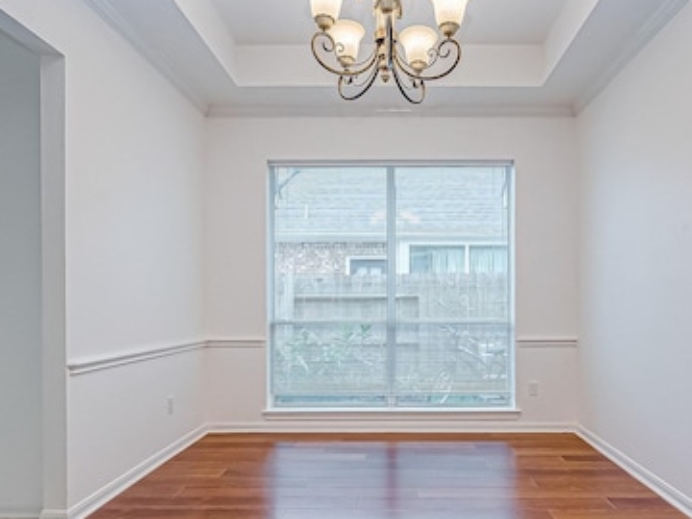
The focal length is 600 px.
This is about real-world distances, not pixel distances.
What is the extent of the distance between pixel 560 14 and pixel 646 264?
5.44ft

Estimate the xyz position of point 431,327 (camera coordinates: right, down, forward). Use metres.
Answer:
(0.71, 0.56, 4.84)

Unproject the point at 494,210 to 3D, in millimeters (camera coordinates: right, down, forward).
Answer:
(1224, -399, 4814)

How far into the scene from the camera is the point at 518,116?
468 centimetres

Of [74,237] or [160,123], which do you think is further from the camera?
[160,123]

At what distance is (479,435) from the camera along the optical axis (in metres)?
4.49

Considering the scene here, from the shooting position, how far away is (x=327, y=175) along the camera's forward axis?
4945 mm

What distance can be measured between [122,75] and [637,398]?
344 centimetres

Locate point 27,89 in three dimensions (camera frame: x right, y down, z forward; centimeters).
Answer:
(-155, -84, 310)

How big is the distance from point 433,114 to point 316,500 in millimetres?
2999

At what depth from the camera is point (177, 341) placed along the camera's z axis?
4195 millimetres

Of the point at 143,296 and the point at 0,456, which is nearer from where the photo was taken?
the point at 0,456

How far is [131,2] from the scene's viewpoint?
10.2ft

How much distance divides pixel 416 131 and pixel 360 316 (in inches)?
60.9

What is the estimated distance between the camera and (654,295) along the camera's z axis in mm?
3125

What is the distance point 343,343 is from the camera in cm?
490

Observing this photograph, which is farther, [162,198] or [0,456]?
[162,198]

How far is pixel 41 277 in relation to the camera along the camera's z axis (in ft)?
9.81

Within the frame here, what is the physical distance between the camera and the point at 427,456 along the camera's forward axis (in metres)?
3.89

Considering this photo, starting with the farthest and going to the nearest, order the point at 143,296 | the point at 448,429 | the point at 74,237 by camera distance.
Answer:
the point at 448,429
the point at 143,296
the point at 74,237

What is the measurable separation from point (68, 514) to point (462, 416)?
2.81 metres

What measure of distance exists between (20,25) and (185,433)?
283cm

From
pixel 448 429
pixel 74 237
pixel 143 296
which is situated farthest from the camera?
pixel 448 429
